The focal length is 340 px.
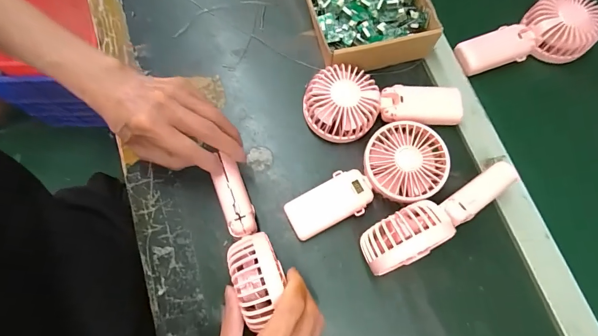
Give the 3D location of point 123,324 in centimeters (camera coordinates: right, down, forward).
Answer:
(-18.8, 16.8, 36.1)

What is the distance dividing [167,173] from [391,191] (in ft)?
0.847

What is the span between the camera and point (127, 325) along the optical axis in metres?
0.363

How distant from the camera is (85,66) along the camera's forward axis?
32.9 centimetres

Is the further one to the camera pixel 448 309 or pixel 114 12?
pixel 114 12

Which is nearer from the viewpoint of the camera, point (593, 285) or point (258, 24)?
point (258, 24)

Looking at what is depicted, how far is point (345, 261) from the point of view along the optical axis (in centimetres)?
37.7

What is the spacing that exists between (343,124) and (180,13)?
0.276 m

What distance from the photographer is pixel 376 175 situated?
363 mm

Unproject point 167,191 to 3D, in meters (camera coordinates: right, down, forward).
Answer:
(-0.154, 0.027, 0.394)

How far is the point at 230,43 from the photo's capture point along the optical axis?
1.470 feet

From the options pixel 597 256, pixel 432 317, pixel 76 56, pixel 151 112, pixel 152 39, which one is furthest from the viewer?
pixel 597 256

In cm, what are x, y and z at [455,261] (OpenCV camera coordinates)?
(17.2, 10.3, 37.2)

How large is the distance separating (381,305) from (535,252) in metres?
0.182

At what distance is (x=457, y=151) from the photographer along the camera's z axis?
40.4 cm

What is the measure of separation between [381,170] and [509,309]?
0.201m

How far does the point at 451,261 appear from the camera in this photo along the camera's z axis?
1.221 feet

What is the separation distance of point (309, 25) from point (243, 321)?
0.369 metres

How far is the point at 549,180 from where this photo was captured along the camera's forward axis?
0.663 meters

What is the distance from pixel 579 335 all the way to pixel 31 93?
1.184 meters

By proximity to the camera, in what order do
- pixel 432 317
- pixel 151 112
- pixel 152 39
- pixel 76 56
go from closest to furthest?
1. pixel 151 112
2. pixel 76 56
3. pixel 432 317
4. pixel 152 39

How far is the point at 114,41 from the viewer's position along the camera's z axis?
17.48 inches

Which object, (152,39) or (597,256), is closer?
(152,39)
